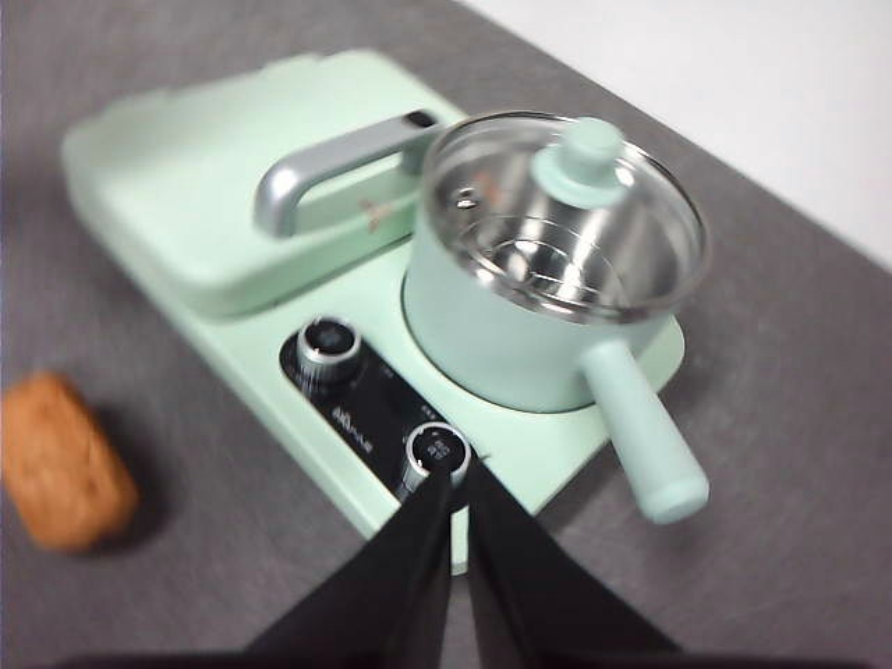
Question: To grab the potato at (x=60, y=462), do I steer left or right?
Answer: left

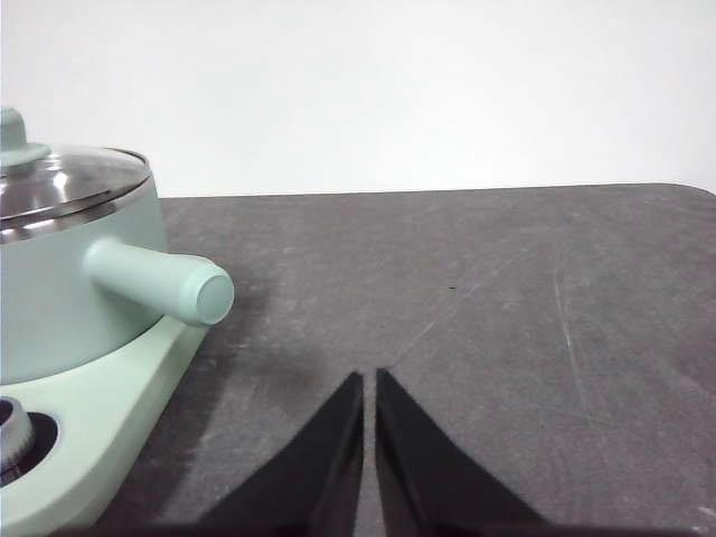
Question: To grab the steamer at (x=62, y=290), do I steer left or right?
Answer: left

